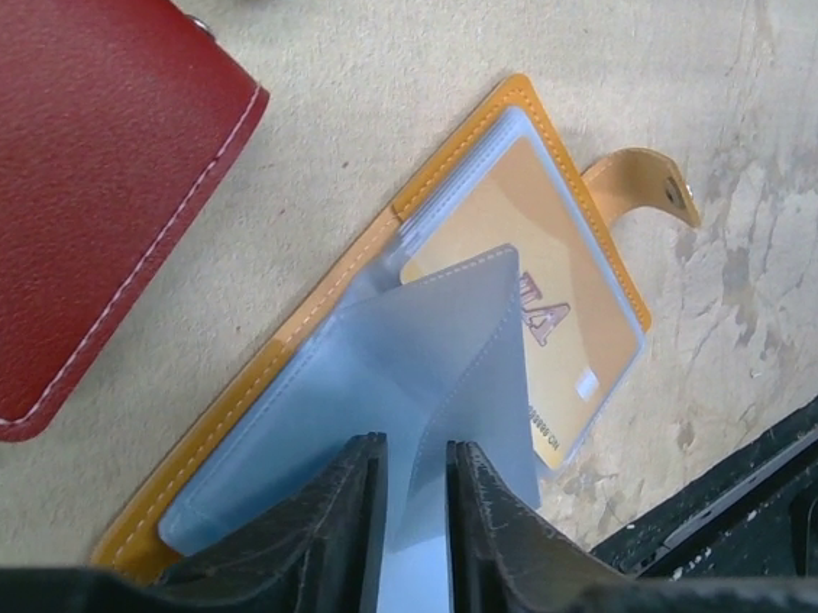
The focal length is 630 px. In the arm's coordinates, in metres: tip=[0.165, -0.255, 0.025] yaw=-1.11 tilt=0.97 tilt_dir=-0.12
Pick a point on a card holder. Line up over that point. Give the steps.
Card holder: at (261, 384)
Where the gripper would land: (398, 443)
Gap right in the image ≈ -0.032 m
Gap up in the image ≈ 0.017 m
Image right, in the arm's axes = (cos(yaw), sin(yaw)) = (cos(-1.11), sin(-1.11)) = (0.445, -0.896)
Image up, in the arm's axes = (-sin(yaw), cos(yaw)) = (0.896, 0.445)
Move = gap right × image right + gap up × image up = -0.032 × (0.445, -0.896) + 0.017 × (0.896, 0.445) = (0.001, 0.036) m
Target = tip + move = (0.165, -0.255) + (0.001, 0.036) = (0.166, -0.219) m
Length of the move = √(0.001² + 0.036²) = 0.036 m
Lined up to begin with (within 0.02 m)? 0.036 ≥ 0.02, so no
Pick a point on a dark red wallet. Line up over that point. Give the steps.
Dark red wallet: at (13, 184)
Where the gripper would land: (398, 443)
Gap right in the image ≈ -0.078 m
Gap up in the image ≈ 0.052 m
Image right, in the arm's axes = (cos(yaw), sin(yaw)) = (cos(-1.11), sin(-1.11)) = (0.445, -0.896)
Image up, in the arm's axes = (-sin(yaw), cos(yaw)) = (0.896, 0.445)
Move = gap right × image right + gap up × image up = -0.078 × (0.445, -0.896) + 0.052 × (0.896, 0.445) = (0.012, 0.093) m
Target = tip + move = (0.165, -0.255) + (0.012, 0.093) = (0.177, -0.162) m
Length of the move = √(0.012² + 0.093²) = 0.094 m
Lined up to begin with (within 0.02 m)? 0.094 ≥ 0.02, so no
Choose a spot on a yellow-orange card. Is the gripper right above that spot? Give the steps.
Yellow-orange card: at (563, 299)
Where the gripper would land: (398, 443)
Gap right in the image ≈ 0.058 m
Gap up in the image ≈ 0.036 m
Image right, in the arm's axes = (cos(yaw), sin(yaw)) = (cos(-1.11), sin(-1.11)) = (0.445, -0.896)
Image up, in the arm's axes = (-sin(yaw), cos(yaw)) = (0.896, 0.445)
Move = gap right × image right + gap up × image up = 0.058 × (0.445, -0.896) + 0.036 × (0.896, 0.445) = (0.058, -0.036) m
Target = tip + move = (0.165, -0.255) + (0.058, -0.036) = (0.223, -0.291) m
Length of the move = √(0.058² + (-0.036)²) = 0.068 m
Lined up (within 0.02 m)? 0.068 ≥ 0.02, so no
